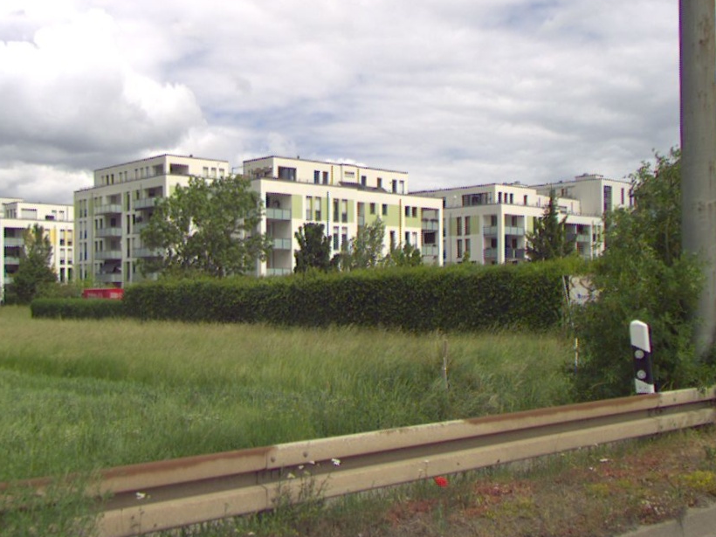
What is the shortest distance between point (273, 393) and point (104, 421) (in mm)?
3534

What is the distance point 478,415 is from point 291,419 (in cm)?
370

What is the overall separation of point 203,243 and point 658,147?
187 feet

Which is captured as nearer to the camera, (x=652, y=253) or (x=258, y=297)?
(x=652, y=253)

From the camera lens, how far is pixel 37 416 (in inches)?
578

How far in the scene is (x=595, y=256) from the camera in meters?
8.31

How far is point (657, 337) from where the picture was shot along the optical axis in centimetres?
773

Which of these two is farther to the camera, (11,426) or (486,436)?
(486,436)

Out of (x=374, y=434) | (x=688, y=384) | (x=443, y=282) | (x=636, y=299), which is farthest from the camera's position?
(x=443, y=282)

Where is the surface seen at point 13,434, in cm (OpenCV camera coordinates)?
(-496, 231, 1190)

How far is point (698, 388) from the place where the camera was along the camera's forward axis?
751 cm

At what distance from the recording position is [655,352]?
25.7ft

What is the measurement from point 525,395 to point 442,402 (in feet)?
8.75

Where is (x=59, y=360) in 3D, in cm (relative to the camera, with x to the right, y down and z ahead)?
(-964, 287, 2696)

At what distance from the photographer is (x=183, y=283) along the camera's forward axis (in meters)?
56.8

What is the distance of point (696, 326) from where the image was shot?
25.8 feet

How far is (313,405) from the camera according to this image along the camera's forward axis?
13.7m

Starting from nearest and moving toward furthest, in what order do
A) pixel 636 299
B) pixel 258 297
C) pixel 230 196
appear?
pixel 636 299 < pixel 258 297 < pixel 230 196

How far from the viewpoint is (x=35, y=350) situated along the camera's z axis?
2897 cm

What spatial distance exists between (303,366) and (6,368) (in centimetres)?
1139

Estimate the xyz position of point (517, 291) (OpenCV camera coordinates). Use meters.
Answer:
(6.97, 1.01, 40.28)

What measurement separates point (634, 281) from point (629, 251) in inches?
10.6
